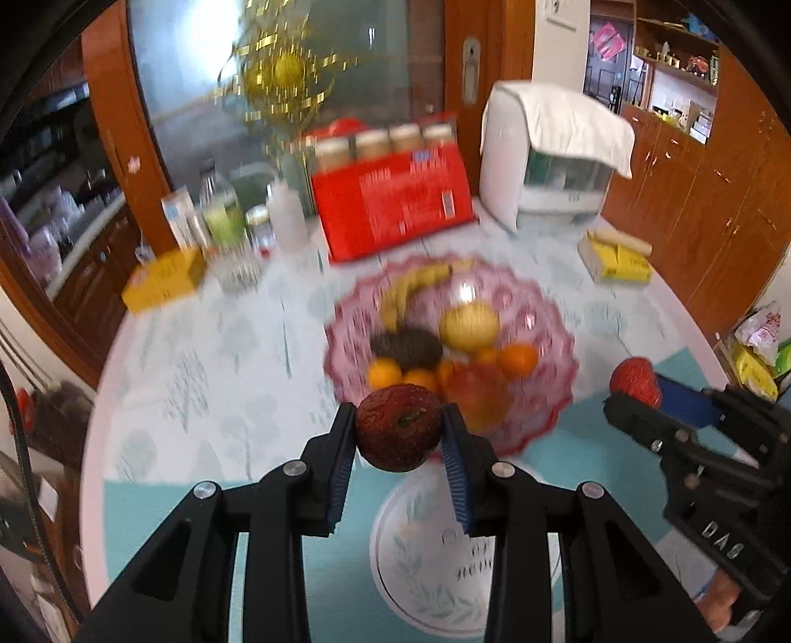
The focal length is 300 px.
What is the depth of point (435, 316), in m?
0.40
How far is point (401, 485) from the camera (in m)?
0.28
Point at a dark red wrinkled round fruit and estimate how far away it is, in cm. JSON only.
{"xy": [398, 428], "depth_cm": 10.2}
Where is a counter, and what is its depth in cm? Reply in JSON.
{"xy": [208, 356], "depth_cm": 38.7}
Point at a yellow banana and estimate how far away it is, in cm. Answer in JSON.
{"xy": [406, 292], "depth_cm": 34.2}
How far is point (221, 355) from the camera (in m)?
0.39
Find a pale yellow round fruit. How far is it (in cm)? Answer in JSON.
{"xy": [468, 327], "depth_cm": 32.3}
